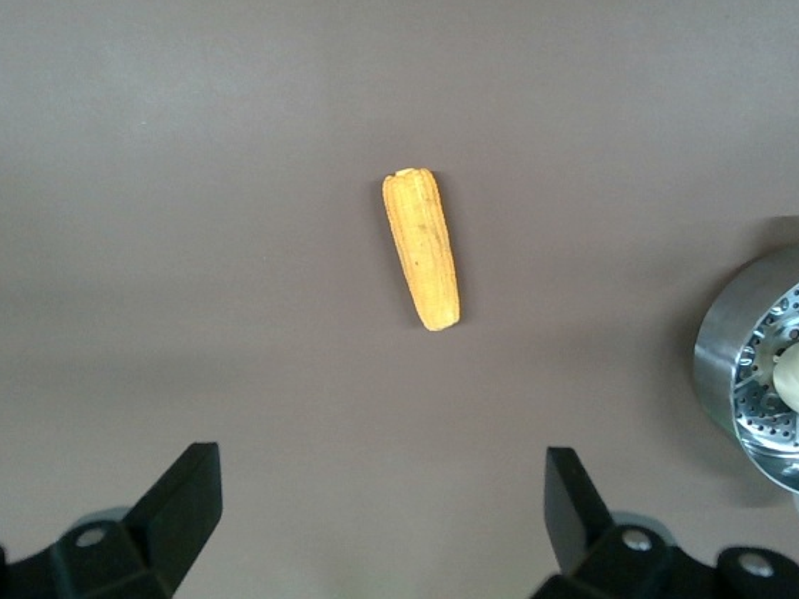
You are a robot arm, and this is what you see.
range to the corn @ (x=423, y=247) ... 0.512 meters
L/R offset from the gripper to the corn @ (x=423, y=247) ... 0.013 meters to the right
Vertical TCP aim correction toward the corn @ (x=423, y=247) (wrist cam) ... Up
